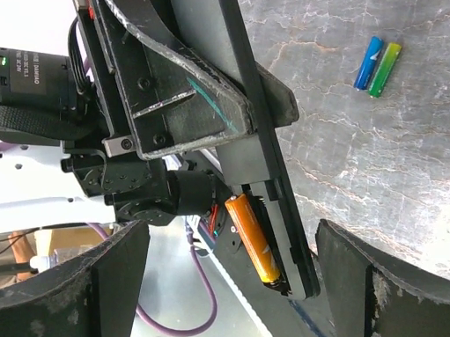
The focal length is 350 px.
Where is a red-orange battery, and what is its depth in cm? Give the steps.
Location: (239, 207)
Edge pixels: (233, 196), (273, 282)
Size in pixels = sqrt((273 - 233)^2 + (282 - 196)^2) = 95 px
Actual size ≈ 4.4 cm
Depth = focal length * actual size / size in pixels = 350 * 4.4 / 95 = 16.2 cm
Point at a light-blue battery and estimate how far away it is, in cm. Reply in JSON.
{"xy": [375, 46], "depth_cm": 28.2}
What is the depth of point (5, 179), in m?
0.29
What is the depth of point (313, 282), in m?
0.15
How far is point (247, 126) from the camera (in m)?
0.12
